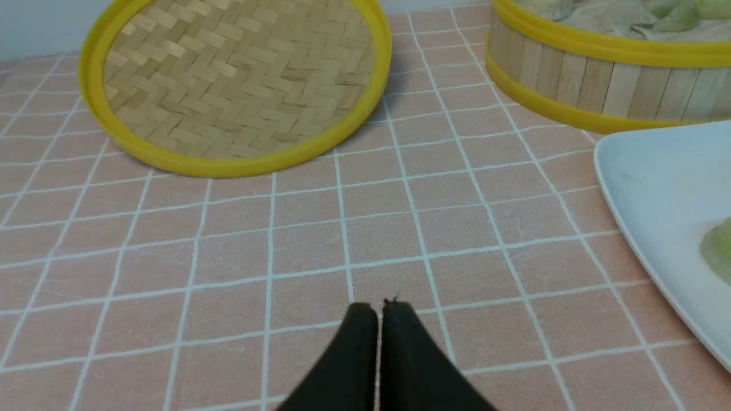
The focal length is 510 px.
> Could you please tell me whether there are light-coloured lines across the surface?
Yes, there are.
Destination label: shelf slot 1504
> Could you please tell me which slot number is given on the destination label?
Slot 1504
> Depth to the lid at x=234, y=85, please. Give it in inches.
17.9 in
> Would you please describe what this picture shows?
A robot's dark gripper is above a brownish tiled surface with pale grid lines, with a round woven lid with a yellow rim, a yellow-rimmed wooden steamer holding pale green items, and a whitish plate partly in view.
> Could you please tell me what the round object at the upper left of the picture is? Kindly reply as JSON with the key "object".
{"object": "woven lid with a yellow rim"}
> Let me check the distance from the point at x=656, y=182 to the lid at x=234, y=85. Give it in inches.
13.4 in
